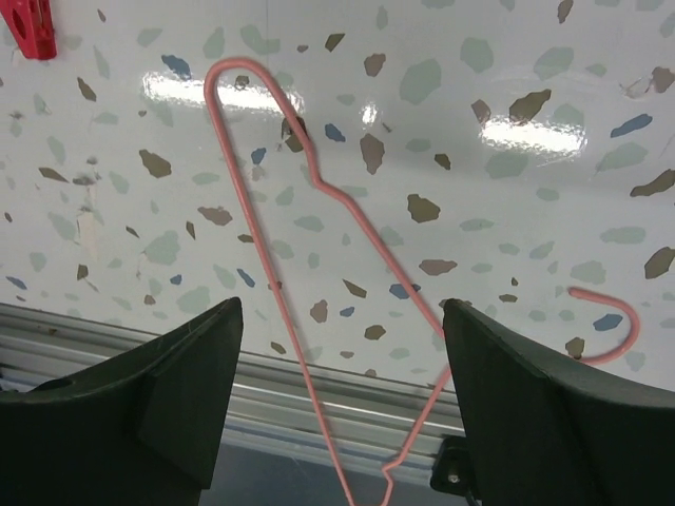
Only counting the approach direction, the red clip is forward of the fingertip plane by twelve centimetres.
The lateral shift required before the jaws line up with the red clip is fifteen centimetres to the left.
